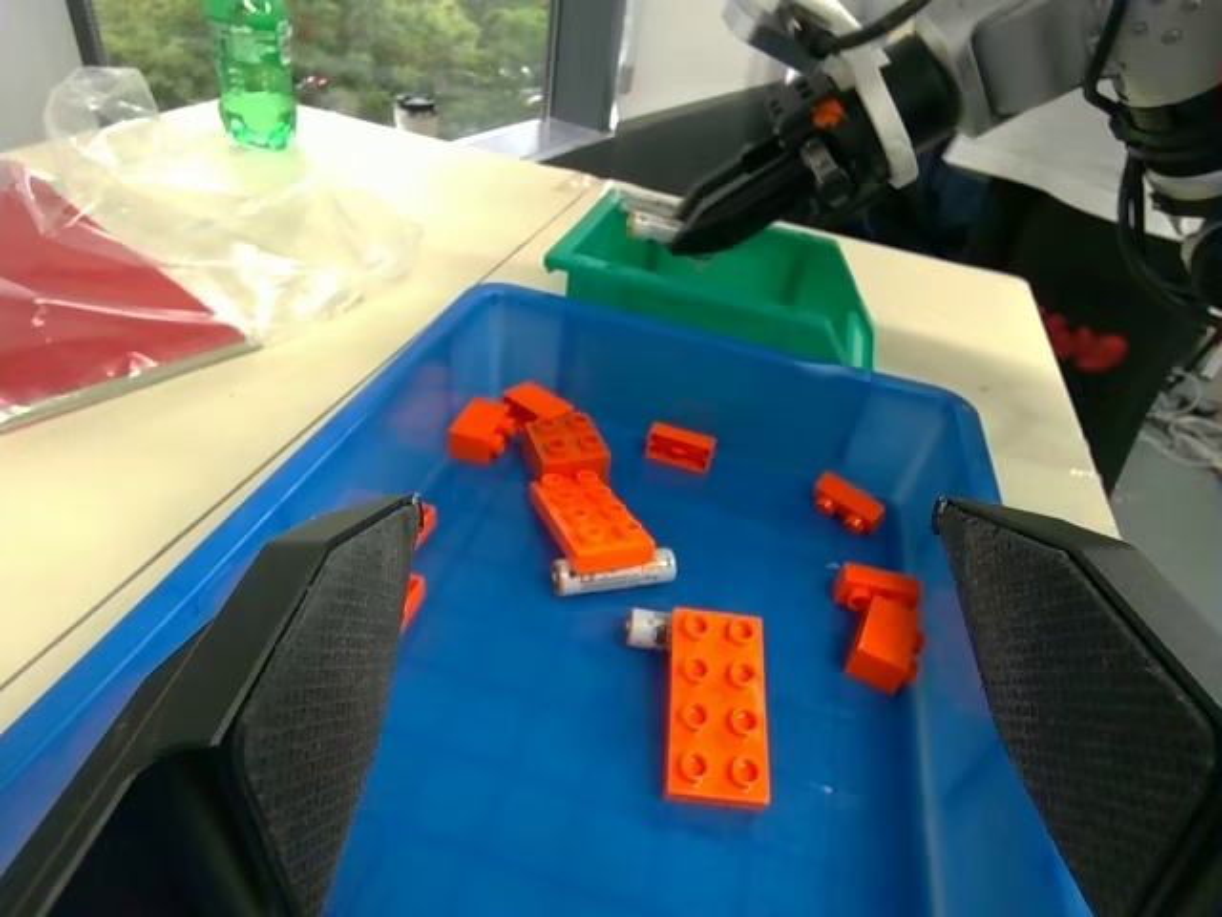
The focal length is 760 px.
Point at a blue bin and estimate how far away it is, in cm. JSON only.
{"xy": [516, 801], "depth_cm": 21.8}
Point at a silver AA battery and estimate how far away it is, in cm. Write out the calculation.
Position in the image: (659, 572)
Edges: (552, 578), (676, 566)
Size in pixels = sqrt((676 - 552)^2 + (578 - 566)^2) = 125 px
Real size ≈ 4.8 cm
Depth = focal length * real size / size in pixels = 760 * 4.8 / 125 = 29.2 cm
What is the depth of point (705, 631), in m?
0.25
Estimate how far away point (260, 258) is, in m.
0.46
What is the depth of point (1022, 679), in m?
0.08
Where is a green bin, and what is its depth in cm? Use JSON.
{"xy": [638, 277], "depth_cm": 35.2}
